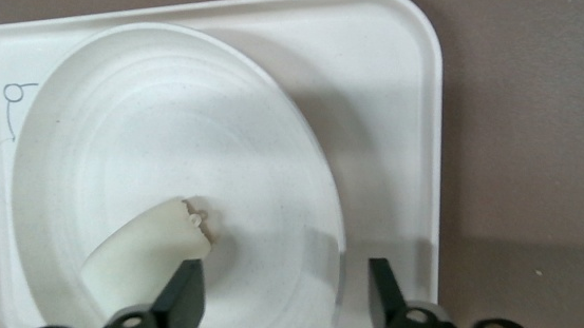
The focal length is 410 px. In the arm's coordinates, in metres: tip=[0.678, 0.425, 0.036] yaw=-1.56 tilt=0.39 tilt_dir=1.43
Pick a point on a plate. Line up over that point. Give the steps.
Plate: at (155, 114)
Going straight down, the gripper lands at: (306, 256)
Offset right in the picture ≈ -0.078 m
Offset up in the picture ≈ 0.065 m
Picture right, in the arm's axes = (cos(yaw), sin(yaw)) = (cos(-1.56), sin(-1.56)) = (0.011, -1.000)
Picture up, in the arm's axes = (-sin(yaw), cos(yaw)) = (1.000, 0.011)
Move = offset right * picture right + offset up * picture up = -0.078 * (0.011, -1.000) + 0.065 * (1.000, 0.011) = (0.064, 0.079) m
New position = tip + move = (0.678, 0.425) + (0.064, 0.079) = (0.742, 0.504) m
Distance to move = sqrt(0.064^2 + 0.079^2) = 0.102 m
Lined up before the move (within 0.02 m)? 0.102 >= 0.02, so no
